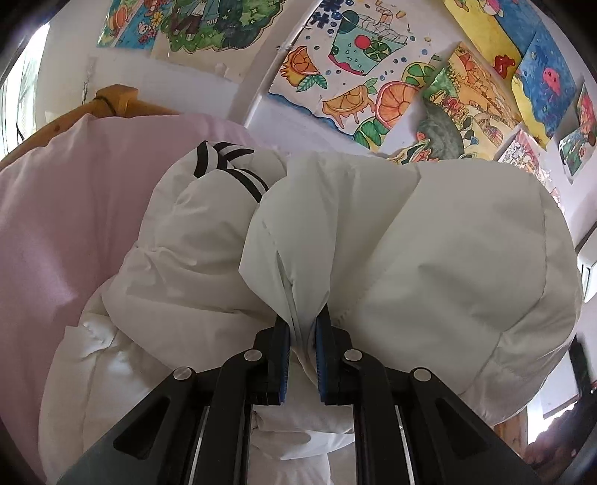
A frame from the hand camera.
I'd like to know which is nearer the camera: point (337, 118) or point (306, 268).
point (306, 268)

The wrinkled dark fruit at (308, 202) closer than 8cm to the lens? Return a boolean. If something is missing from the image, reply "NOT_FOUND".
NOT_FOUND

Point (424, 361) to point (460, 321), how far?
roughly 3.5cm

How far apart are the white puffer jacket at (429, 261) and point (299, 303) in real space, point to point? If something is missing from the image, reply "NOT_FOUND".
roughly 8.1cm

